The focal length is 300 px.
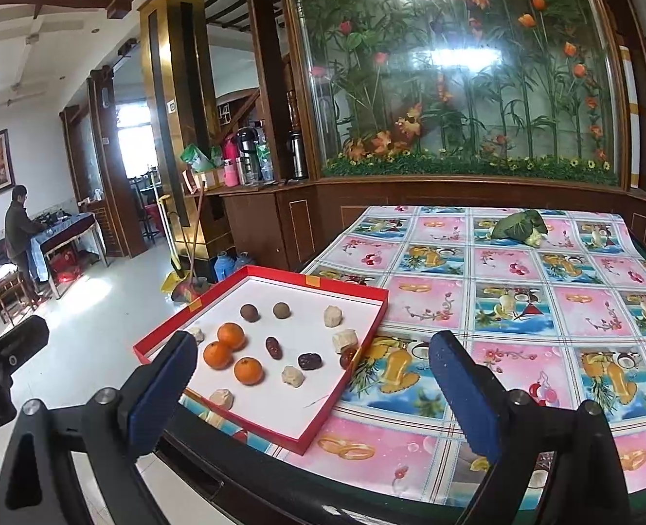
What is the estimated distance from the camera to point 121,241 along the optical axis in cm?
317.5

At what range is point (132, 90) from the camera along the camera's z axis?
3350 mm

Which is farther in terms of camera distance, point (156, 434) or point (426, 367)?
point (426, 367)

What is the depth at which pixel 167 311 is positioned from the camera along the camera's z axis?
1.976 metres

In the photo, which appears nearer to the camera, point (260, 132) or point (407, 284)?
point (407, 284)

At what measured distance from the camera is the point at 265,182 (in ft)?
5.955

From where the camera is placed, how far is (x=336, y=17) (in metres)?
1.228

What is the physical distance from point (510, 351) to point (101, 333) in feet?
7.853

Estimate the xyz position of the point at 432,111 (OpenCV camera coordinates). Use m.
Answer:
(0.559, -0.752, 1.295)

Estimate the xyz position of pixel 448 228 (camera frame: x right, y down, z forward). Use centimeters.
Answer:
(30.3, -7.8, 67.3)

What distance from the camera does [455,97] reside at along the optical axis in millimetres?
1217

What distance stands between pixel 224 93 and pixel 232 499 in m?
6.012

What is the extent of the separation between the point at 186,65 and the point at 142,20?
29.21 inches

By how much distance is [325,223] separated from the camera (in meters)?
1.749

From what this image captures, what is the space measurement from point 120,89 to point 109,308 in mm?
3342

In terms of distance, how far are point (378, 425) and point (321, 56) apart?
173.6cm

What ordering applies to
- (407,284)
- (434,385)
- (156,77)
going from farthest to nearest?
(156,77), (407,284), (434,385)

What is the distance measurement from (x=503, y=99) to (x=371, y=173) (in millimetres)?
833

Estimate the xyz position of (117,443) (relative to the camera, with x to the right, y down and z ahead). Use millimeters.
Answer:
(-48, 43, 48)

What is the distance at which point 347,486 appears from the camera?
0.194 meters

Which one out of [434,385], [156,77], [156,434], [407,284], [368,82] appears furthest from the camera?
[156,77]

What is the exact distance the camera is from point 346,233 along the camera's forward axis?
0.706 metres
